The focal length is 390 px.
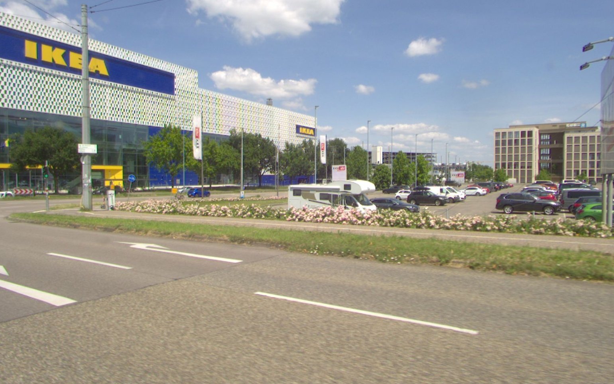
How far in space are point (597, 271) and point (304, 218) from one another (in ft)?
33.7

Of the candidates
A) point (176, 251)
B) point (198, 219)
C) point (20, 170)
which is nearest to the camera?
point (176, 251)

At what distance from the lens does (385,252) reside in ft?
27.3

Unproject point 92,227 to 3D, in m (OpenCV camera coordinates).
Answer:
(-7.81, 1.22, 14.17)

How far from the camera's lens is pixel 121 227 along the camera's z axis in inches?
527

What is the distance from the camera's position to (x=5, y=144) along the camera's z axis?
217 feet

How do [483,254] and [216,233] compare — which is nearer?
[483,254]

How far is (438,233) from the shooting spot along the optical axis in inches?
457

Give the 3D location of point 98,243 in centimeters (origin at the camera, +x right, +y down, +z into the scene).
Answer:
(-557, 132, 1044)

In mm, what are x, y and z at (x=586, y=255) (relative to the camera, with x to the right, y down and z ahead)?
(5140, 1129, 7345)

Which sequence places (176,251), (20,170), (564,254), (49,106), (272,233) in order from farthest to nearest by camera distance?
(49,106)
(20,170)
(272,233)
(176,251)
(564,254)

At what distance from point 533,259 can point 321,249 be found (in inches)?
166

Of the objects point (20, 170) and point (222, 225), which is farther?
point (20, 170)

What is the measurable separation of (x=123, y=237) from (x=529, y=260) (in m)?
10.6

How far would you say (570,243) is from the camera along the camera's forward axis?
377 inches

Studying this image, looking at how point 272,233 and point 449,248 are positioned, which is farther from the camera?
point 272,233

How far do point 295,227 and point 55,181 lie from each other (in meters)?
67.6

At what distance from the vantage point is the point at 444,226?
12977 millimetres

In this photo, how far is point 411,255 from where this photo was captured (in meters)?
8.13

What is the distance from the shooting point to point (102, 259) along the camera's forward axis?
797cm

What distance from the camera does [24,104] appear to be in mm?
74536

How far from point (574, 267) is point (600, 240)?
4546 millimetres

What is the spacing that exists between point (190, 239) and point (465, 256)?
7440mm
